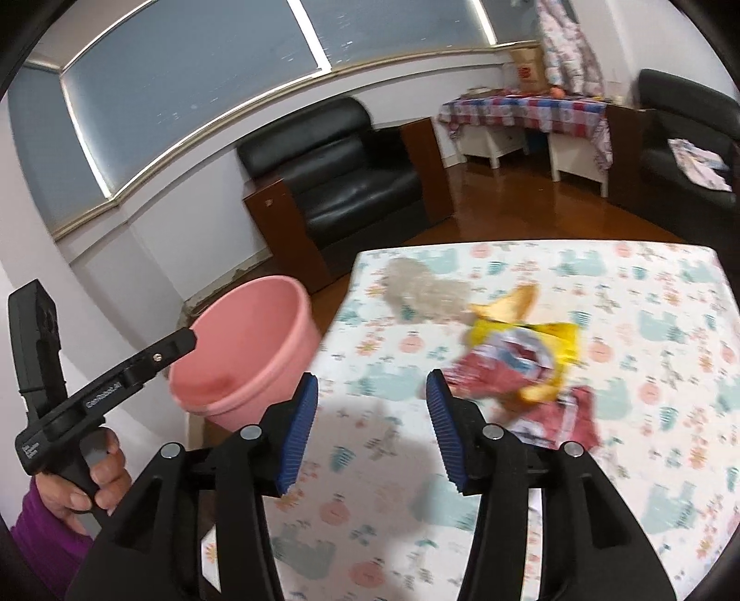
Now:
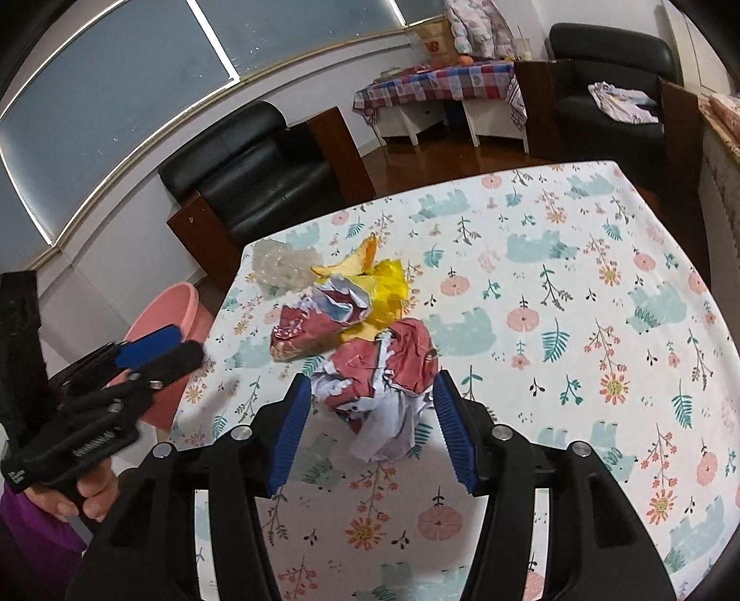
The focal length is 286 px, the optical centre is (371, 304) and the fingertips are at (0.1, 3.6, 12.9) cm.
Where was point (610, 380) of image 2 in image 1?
[696, 451]
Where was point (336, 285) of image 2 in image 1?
[520, 338]
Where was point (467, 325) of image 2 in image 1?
[610, 392]
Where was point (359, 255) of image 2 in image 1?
[511, 300]
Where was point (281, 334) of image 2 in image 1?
[454, 379]
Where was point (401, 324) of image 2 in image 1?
[580, 390]
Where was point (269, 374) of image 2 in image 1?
[415, 411]
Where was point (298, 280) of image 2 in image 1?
[447, 312]
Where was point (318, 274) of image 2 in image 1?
[478, 314]
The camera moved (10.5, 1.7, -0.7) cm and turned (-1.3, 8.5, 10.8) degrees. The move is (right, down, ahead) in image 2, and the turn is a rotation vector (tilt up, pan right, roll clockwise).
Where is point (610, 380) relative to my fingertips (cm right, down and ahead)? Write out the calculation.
In image 1: (696, 451)
Lens distortion: too large to triangulate
Depth ≈ 12.1 cm
Right of the camera ≈ 14.3 cm
Down from the camera ≈ 4.6 cm
From the fingertips = (right, down, depth) − fingertips = (14.3, 4.6, 12.1) − (0.1, 3.6, 12.9) = (14.2, 1.0, -0.8) cm
Would the fingertips close on that exact spot? no
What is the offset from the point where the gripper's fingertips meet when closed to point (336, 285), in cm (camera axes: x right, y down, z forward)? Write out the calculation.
In image 1: (520, 338)
Lens distortion: too large to triangulate
Depth ≈ 20.6 cm
Right of the camera = (x − centre x) × depth ÷ focal length = (336 − 371) × 20.6 ÷ 286 = -2.5 cm
Down from the camera = (y − centre y) × depth ÷ focal length = (285 − 304) × 20.6 ÷ 286 = -1.4 cm
From the fingertips = (right, down, depth) − fingertips = (-2.5, -1.4, 20.6) − (0.1, 3.6, 12.9) = (-2.6, -5.0, 7.7) cm
Would the fingertips close on that exact spot? no
